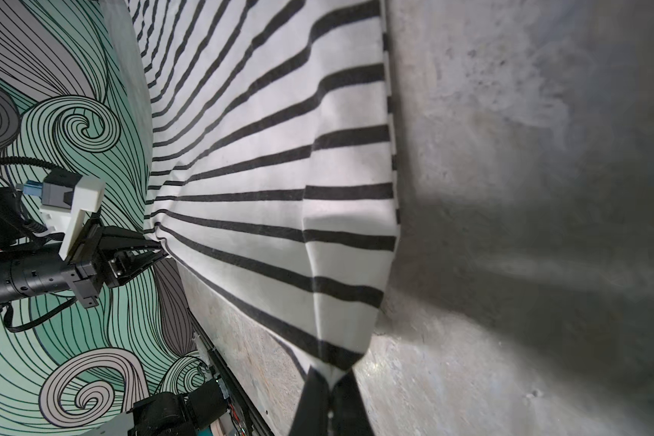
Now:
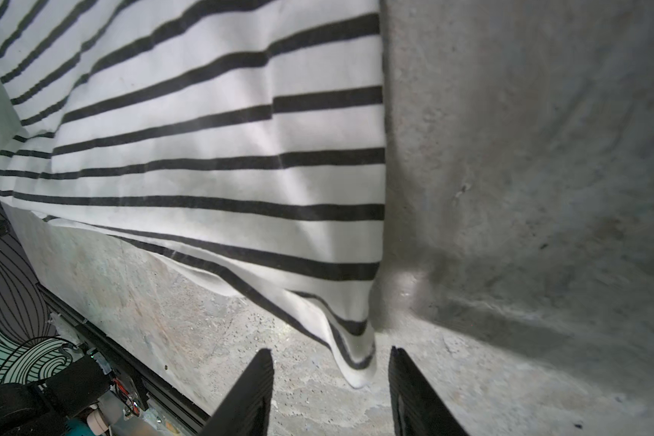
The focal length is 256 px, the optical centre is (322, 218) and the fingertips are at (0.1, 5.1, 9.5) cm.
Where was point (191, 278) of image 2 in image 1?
[276, 345]
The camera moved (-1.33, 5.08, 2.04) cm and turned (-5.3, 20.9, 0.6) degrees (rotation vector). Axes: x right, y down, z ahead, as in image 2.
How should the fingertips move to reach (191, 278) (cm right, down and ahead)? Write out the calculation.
Same point in image 1: (276, 345)
Lens distortion: small, but non-square pixels can throw off triangulation
Estimated depth ≈ 16.9 cm
Right of the camera ≈ -8.7 cm
Down from the camera ≈ 3.7 cm
From the fingertips = (right, down, depth) − fingertips = (-8.7, 3.7, 16.9) − (0.1, 5.1, 9.5) = (-8.8, -1.4, 7.4) cm
Would the fingertips close on that exact spot? no
